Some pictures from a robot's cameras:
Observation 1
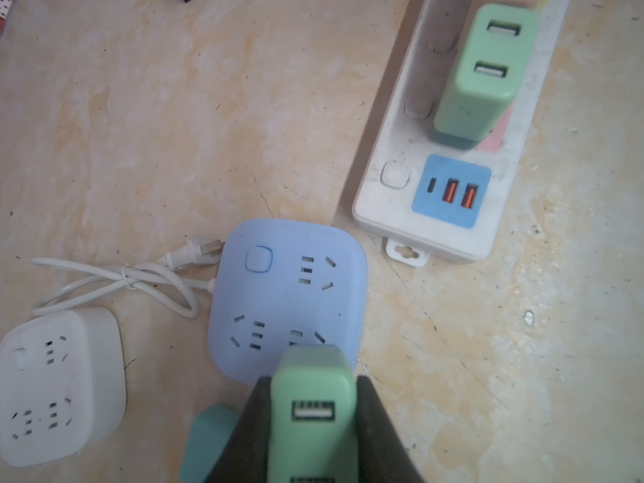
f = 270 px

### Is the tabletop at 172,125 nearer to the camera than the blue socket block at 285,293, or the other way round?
The blue socket block.

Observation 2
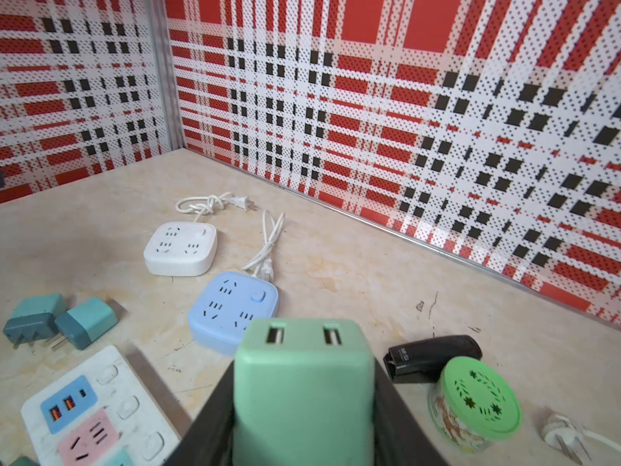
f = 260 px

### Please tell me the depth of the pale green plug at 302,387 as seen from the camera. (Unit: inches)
2.8 in.

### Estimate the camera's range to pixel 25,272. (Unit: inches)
14.1 in.

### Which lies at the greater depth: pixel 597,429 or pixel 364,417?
Pixel 597,429.

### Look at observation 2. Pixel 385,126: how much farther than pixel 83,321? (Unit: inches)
9.4 in.

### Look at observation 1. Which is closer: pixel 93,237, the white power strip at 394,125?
The white power strip at 394,125.

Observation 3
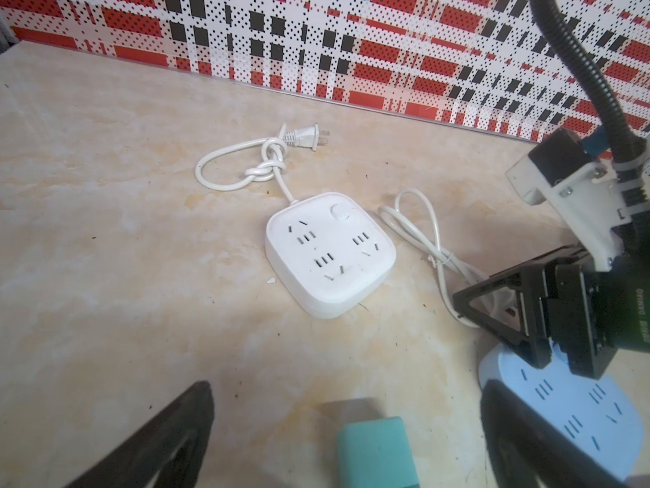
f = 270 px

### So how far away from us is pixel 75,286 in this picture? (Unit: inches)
8.3 in.

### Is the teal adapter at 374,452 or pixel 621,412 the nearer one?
The teal adapter at 374,452.

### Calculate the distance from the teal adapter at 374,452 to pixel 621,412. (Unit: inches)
7.4 in.

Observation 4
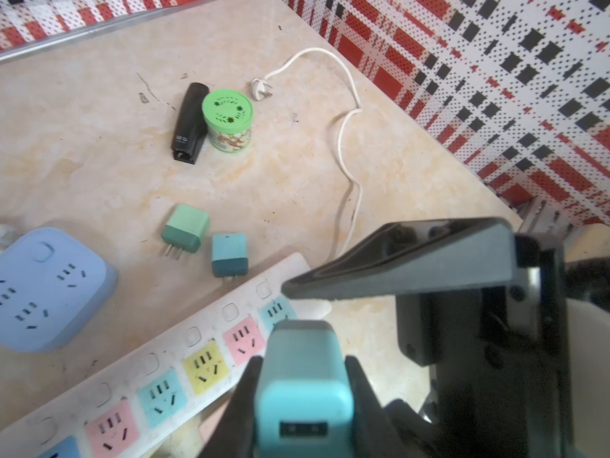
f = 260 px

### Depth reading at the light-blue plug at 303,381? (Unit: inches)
2.7 in.

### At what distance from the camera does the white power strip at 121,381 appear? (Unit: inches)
9.3 in.

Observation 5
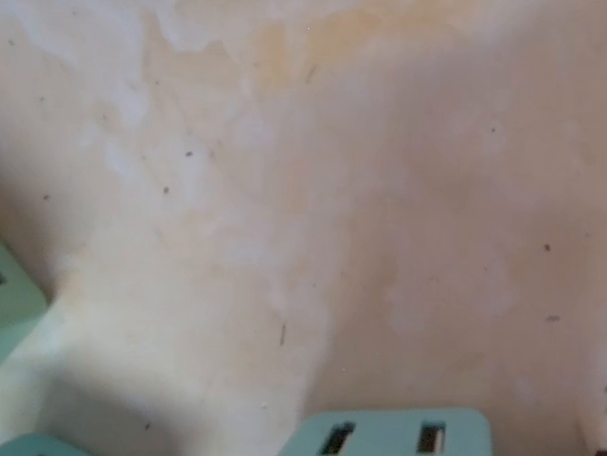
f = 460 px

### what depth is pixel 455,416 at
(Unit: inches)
3.5 in.

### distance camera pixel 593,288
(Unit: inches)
3.2 in.

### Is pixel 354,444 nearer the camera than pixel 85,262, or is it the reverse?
Pixel 354,444.

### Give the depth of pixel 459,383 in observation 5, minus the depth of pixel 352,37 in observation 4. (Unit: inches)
-18.7 in.

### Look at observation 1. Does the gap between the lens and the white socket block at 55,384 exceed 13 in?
Nope.

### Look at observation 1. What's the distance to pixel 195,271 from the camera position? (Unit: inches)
8.6 in.

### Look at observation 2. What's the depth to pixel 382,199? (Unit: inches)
23.9 in.

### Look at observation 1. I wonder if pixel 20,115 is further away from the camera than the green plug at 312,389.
Yep.

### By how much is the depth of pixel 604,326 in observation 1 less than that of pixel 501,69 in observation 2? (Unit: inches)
9.9 in.

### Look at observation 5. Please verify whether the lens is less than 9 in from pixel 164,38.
Yep.

